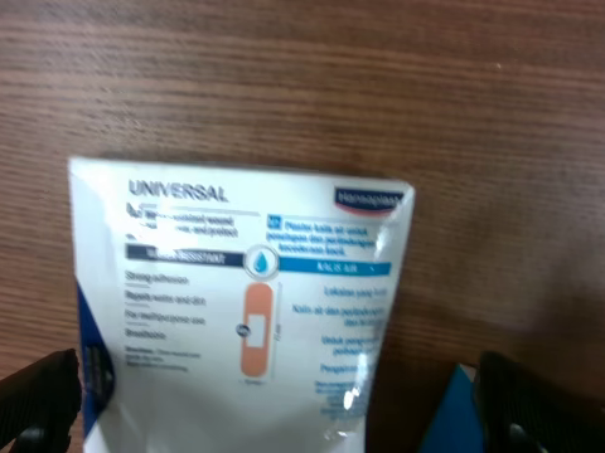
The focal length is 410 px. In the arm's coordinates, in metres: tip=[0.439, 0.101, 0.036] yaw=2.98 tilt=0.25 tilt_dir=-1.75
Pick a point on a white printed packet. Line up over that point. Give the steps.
White printed packet: pixel (237, 262)
Going straight down, the gripper lands at: (276, 360)
Offset right in the picture ≈ -0.009 m
Offset up in the picture ≈ 0.025 m
Picture right, in the arm's axes = (cos(yaw), sin(yaw)) = (cos(2.98), sin(2.98)) = (-0.987, 0.161)
Picture up, in the arm's axes = (-sin(yaw), cos(yaw)) = (-0.161, -0.987)
Move = offset right × picture right + offset up × picture up = -0.009 × (-0.987, 0.161) + 0.025 × (-0.161, -0.987) = (0.005, -0.026) m
Target = tip + move = (0.439, 0.101) + (0.005, -0.026) = (0.444, 0.075) m
Length of the move = √(0.005² + (-0.026)²) = 0.026 m
Lined up to begin with (within 0.02 m)? 0.026 ≥ 0.02, so no
